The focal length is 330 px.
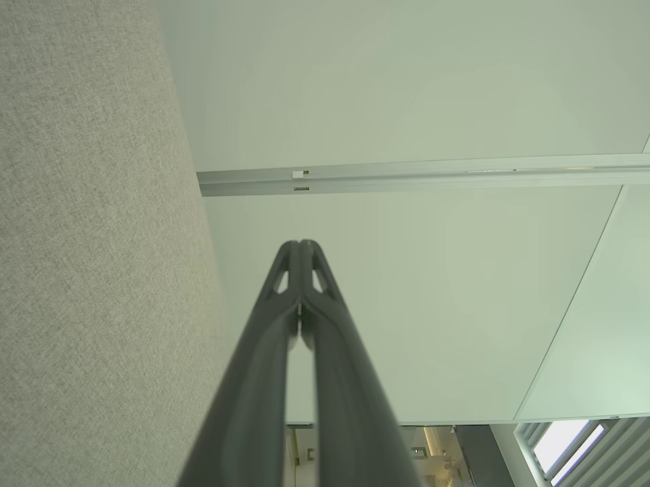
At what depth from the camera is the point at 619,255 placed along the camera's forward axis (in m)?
0.803

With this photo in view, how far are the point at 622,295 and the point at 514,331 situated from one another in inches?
10.30

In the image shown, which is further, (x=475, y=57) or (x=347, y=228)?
(x=347, y=228)

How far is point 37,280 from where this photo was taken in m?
0.156

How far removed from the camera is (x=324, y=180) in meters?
0.705

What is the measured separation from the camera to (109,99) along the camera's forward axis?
8.89 inches

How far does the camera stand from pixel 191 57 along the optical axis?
21.82 inches

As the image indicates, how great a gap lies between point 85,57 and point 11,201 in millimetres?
119

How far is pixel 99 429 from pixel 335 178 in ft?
1.918

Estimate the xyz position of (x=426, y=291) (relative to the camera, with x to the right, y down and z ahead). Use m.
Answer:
(0.257, 0.121, 0.883)

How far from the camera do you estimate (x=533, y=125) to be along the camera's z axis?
24.78 inches

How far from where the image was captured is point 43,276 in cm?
16.0

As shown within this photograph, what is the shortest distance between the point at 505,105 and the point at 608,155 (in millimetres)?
241

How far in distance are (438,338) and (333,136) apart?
665 mm

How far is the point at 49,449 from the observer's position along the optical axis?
0.527 feet

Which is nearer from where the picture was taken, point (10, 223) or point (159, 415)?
point (10, 223)

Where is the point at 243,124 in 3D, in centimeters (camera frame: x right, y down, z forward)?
(-15.8, -23.3, 62.6)

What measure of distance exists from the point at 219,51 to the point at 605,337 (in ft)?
3.874

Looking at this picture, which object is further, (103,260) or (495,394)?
(495,394)

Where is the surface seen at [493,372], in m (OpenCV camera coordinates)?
(0.506, 0.389, 1.062)

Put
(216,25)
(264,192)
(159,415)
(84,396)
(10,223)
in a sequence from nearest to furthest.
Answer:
(10,223) < (84,396) < (159,415) < (216,25) < (264,192)

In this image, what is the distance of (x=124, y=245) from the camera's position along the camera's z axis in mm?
238

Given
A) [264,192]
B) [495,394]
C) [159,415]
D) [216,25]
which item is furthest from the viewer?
[495,394]
